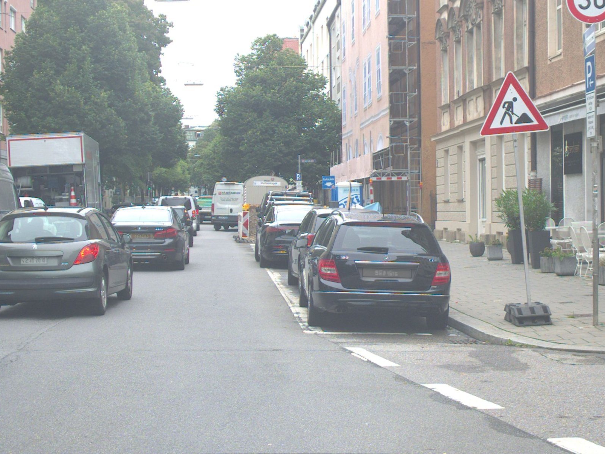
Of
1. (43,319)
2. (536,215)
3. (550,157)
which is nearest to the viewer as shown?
(43,319)

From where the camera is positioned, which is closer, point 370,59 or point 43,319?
point 43,319

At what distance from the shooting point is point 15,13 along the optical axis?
224ft

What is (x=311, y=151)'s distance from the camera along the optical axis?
252ft

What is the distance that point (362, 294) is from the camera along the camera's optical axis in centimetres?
1542

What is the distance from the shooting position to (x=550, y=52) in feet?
106

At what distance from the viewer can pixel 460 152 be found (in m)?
46.2

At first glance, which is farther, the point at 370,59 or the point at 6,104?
the point at 6,104

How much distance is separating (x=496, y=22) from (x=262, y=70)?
4079 cm

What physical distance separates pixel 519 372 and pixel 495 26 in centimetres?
2761

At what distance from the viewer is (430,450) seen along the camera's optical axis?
25.8 ft

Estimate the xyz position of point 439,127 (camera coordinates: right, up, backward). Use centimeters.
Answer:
(540, 387, -5096)

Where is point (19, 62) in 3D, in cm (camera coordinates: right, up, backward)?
(-1521, 877, -6943)

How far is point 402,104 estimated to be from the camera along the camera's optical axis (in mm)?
50687

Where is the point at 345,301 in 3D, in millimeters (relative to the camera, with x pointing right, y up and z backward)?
(521, -885, -15539)

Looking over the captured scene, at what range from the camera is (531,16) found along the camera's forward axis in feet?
113

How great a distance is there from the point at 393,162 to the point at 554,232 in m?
33.9

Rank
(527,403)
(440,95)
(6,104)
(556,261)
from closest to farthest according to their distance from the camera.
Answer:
1. (527,403)
2. (556,261)
3. (440,95)
4. (6,104)

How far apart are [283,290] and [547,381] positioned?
11408 mm

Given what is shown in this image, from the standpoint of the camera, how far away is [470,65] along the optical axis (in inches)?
1712

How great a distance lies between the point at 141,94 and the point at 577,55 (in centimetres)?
3479

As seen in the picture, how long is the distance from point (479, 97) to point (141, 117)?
79.4 feet

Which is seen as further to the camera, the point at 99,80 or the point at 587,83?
the point at 99,80
